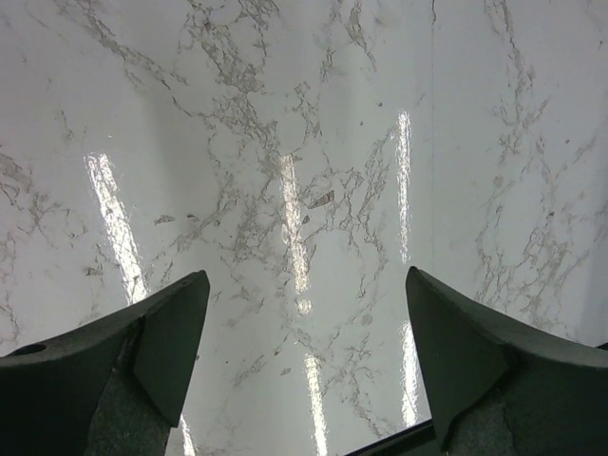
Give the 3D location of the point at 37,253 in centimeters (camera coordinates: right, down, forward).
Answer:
(-18.7, 1.6, 25.4)

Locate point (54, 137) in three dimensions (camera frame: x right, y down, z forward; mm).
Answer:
(-165, -60, 238)

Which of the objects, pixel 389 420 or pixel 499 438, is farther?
pixel 389 420

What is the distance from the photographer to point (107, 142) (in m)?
0.249

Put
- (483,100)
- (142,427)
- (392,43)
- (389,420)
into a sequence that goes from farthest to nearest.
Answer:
(389,420) → (483,100) → (392,43) → (142,427)

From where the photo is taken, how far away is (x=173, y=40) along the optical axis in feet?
0.806

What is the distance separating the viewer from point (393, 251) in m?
0.358

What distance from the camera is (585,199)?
17.05 inches

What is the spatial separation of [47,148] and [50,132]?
1.1cm

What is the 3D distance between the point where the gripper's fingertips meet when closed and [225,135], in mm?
164

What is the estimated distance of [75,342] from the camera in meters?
0.077

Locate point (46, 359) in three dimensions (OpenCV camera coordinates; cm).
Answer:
(-4.3, 2.1, 6.0)

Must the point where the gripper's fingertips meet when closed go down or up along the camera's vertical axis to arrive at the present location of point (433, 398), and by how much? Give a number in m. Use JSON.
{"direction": "down", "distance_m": 0.035}

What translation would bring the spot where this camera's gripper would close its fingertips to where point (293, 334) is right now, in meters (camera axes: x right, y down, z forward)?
(-0.014, 0.079, 0.196)

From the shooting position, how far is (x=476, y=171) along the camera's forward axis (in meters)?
0.365

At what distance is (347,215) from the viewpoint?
32.8cm

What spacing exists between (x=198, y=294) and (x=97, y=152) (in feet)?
0.561

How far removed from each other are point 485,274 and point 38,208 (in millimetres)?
415

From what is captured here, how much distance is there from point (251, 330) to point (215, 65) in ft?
0.707

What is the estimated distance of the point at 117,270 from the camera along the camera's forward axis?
275 millimetres

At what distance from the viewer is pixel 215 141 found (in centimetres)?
27.3

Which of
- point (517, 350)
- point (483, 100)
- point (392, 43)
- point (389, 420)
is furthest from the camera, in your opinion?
point (389, 420)

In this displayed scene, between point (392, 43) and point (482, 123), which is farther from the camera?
point (482, 123)

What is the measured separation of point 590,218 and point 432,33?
0.313 meters

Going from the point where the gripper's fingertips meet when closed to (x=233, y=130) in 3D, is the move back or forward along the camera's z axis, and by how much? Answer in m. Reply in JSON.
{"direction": "forward", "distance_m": 0.126}

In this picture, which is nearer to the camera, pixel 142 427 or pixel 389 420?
pixel 142 427

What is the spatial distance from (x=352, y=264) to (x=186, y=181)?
16.3 cm
